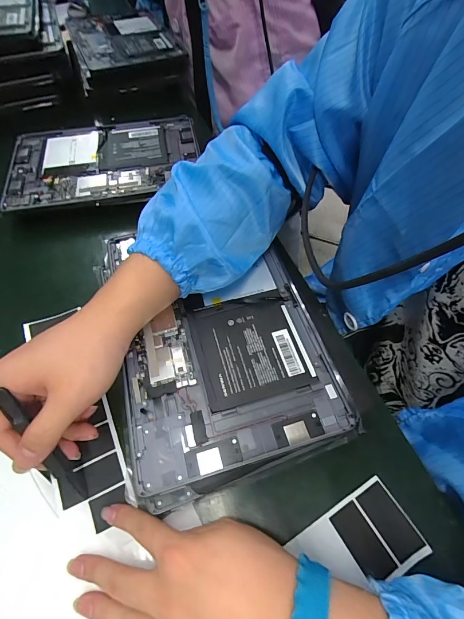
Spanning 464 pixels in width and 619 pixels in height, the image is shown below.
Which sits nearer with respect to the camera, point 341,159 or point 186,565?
point 186,565

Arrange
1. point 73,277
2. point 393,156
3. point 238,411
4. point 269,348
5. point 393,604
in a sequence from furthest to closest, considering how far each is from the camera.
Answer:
1. point 73,277
2. point 269,348
3. point 238,411
4. point 393,156
5. point 393,604

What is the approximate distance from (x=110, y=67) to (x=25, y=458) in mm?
613

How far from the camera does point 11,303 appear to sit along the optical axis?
14.46 inches

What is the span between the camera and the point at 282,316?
0.302 meters

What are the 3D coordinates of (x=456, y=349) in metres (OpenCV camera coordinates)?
(0.171, 0.031, 0.248)

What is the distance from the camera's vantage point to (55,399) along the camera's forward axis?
8.44 inches

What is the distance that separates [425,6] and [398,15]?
1.7 centimetres

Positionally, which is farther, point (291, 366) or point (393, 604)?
point (291, 366)

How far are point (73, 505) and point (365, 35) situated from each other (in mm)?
407

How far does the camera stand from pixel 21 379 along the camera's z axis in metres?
0.214

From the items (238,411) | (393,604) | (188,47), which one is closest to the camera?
(393,604)

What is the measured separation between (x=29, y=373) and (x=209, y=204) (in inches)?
7.22

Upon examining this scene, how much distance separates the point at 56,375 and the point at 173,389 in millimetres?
88

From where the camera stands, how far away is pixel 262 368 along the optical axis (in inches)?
10.83

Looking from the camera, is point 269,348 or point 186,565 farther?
point 269,348

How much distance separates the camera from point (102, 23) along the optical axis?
67.9 cm

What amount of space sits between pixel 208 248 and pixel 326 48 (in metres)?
0.172

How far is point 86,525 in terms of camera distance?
0.842ft

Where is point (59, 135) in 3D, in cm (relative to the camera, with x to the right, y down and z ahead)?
(-26.2, -26.5, 50.2)

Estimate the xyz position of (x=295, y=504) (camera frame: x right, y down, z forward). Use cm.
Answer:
(5.2, 15.7, 26.3)

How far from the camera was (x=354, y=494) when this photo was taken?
263 millimetres

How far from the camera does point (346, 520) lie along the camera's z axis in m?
0.254
